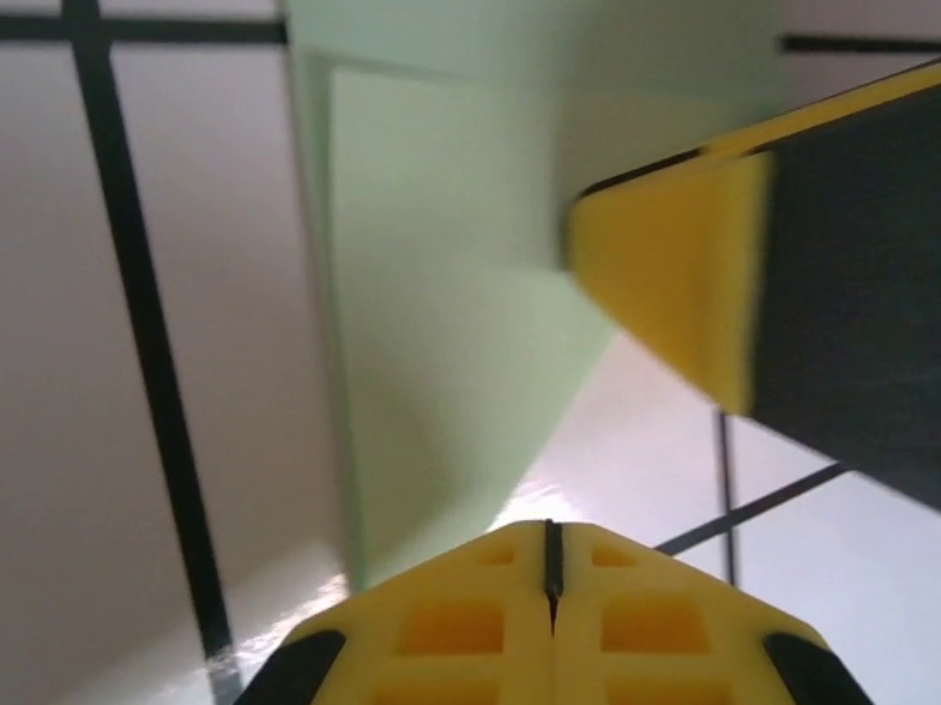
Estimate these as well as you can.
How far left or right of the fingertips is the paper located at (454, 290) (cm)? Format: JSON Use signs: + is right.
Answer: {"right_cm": -1.6}
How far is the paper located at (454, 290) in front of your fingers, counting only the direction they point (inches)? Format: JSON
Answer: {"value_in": 1.2}
